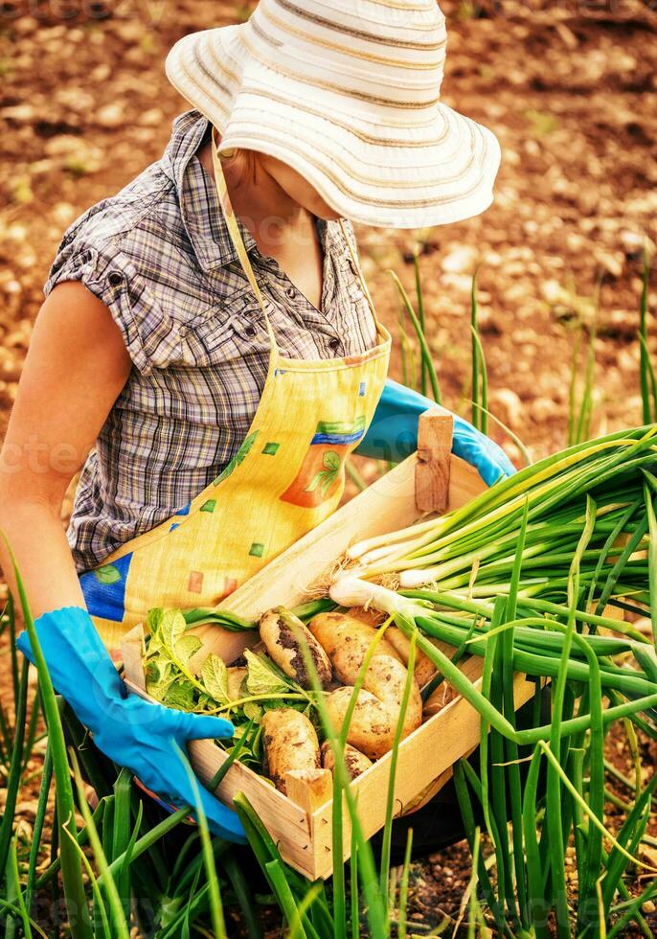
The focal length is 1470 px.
If you measured straight from the short sleeve of shirt located at column 120, row 299 to the yellow apron located at column 249, row 484 with a ruler, what would you get? Use centimeters. Don't use digits. -> Twenty-four centimetres
So how far is the blue rubber glove located at column 127, row 716 from the plaid shirt located at column 187, row 337? Use centimeters. Don't use digits. -> Thirty-six centimetres
Report the depth value at the yellow apron located at column 249, row 484. Use centimeters. Don't use digits. -> One hundred forty-eight centimetres
Need depth of the short sleeve of shirt located at column 120, row 299 from the camera. Use centimeters. Don't use digits. -> One hundred thirty-four centimetres
Is it more than 200 centimetres from the camera to the plaid shirt located at column 187, row 337? -> No
For this image, determine the depth of the blue rubber glove located at column 127, row 716. Use centimeters. Don't use digits. -> One hundred thirty centimetres
In three-dimensional space, how far apart are the spot at pixel column 236, row 775 and the spot at pixel column 275, row 728? Use centimeters. Don't use digits. -> Five centimetres
From this vantage point, how far off is the spot at pixel column 236, row 775? Use centimeters. Don't use digits. -> One hundred twenty-five centimetres
